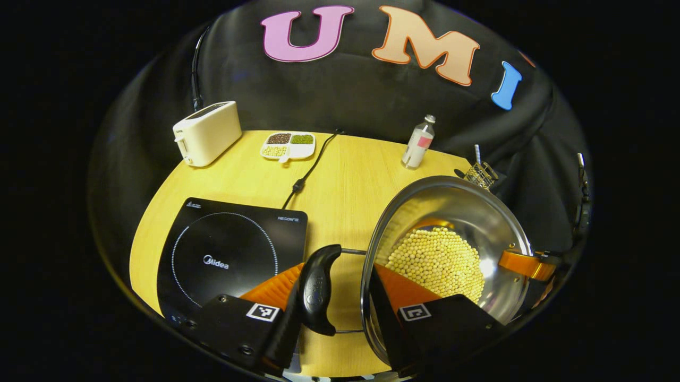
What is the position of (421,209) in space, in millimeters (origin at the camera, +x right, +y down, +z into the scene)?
(93, 19, 179)

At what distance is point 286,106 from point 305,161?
274 mm

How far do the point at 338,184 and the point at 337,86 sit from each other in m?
0.361

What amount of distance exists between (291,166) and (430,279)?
399 mm

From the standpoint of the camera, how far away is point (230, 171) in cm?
37.8

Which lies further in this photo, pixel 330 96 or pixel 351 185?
pixel 330 96

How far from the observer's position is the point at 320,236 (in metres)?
0.290

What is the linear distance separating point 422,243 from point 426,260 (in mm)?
25

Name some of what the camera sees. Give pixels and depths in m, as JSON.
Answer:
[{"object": "cooktop", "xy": [228, 255], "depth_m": 0.184}]

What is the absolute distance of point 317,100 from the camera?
0.477 meters

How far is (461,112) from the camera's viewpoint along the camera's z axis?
414mm

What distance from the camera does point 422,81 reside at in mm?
363

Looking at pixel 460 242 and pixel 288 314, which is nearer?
pixel 288 314

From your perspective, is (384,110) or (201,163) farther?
(384,110)

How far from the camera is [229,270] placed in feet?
0.556

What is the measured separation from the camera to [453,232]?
198mm

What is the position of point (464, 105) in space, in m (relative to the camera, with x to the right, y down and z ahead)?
(0.429, -0.354, 0.387)

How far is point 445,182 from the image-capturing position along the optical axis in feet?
0.530
